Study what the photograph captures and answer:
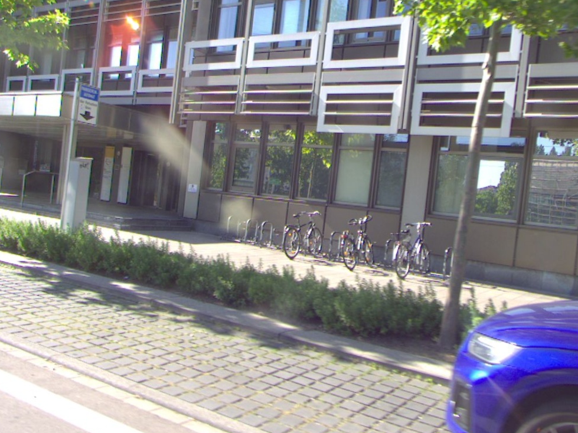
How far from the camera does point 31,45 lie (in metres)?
13.4

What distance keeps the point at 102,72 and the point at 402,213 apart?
589 inches

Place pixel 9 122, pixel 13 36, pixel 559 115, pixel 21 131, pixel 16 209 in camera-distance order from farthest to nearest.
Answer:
1. pixel 21 131
2. pixel 9 122
3. pixel 16 209
4. pixel 13 36
5. pixel 559 115

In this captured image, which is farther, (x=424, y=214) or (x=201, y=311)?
(x=424, y=214)

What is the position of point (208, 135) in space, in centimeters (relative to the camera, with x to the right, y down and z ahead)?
(-251, -242, 1825)

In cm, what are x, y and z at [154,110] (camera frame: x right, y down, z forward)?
(-530, -405, 2322)

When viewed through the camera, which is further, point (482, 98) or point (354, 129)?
point (354, 129)

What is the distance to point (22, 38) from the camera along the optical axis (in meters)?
13.0

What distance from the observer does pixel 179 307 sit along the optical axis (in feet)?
23.7

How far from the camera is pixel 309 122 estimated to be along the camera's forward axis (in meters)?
16.0

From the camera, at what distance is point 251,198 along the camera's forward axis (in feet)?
55.8

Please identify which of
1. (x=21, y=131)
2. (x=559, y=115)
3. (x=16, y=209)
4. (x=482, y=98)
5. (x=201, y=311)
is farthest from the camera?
(x=21, y=131)

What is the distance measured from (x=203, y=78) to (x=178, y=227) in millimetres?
4359

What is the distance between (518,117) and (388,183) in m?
3.89

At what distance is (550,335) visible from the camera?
3.18 m

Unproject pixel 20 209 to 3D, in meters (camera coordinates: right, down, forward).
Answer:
(-8.55, -0.20, 18.88)

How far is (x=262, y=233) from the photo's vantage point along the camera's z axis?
15211 millimetres

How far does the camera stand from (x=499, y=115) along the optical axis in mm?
11944

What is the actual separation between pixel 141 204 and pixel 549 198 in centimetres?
1734

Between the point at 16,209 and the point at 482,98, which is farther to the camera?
the point at 16,209

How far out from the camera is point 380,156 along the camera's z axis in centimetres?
1490

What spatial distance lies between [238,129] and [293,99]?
11.3 feet

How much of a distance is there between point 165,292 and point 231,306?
117 cm
